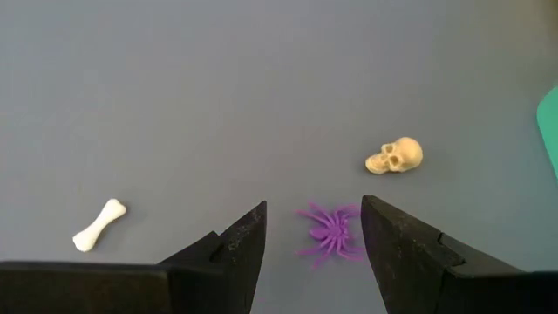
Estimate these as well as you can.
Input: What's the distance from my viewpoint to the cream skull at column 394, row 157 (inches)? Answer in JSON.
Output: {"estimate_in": 4.9}
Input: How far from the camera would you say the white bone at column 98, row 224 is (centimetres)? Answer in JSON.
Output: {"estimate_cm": 12.4}
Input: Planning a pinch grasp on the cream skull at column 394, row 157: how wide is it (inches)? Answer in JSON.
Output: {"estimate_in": 0.5}
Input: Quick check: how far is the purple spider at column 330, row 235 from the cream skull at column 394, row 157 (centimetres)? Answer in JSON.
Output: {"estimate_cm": 4.5}
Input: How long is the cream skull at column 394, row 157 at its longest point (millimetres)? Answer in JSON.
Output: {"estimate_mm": 25}
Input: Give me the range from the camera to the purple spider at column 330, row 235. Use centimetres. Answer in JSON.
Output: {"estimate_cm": 11.8}
